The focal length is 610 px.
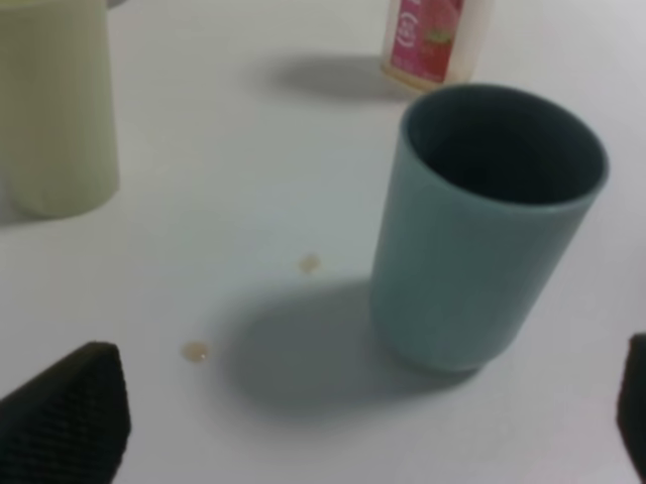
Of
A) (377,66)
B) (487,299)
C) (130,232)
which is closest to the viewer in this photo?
(487,299)

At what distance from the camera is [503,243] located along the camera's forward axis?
23.3cm

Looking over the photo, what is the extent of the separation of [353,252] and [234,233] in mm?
70

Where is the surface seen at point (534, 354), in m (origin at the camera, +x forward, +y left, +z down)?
(0.313, -0.108, 0.060)

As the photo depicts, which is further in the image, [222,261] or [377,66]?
[377,66]

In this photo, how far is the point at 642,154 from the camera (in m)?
0.44

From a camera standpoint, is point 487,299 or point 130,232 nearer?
point 487,299

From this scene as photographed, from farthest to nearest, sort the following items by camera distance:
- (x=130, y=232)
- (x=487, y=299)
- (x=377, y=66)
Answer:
1. (x=377, y=66)
2. (x=130, y=232)
3. (x=487, y=299)

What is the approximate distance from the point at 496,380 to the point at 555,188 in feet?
0.32

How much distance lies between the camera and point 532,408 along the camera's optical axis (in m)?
0.29

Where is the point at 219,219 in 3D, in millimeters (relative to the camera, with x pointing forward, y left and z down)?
(365, 61, -10)

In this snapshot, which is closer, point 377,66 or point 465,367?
point 465,367

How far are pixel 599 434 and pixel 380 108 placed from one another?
0.27 metres

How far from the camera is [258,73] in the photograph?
1.583 feet

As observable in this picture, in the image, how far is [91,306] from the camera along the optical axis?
310 millimetres

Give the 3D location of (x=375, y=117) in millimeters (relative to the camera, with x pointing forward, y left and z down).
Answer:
(456, -40, -89)

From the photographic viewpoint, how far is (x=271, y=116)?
0.44 metres

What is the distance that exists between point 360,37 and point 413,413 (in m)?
0.36

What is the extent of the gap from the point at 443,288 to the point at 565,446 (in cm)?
9.5

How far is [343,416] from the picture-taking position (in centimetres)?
27.9

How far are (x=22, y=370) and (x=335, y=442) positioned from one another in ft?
0.47

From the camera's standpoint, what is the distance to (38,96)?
30.1 centimetres

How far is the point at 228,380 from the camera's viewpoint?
0.942 feet
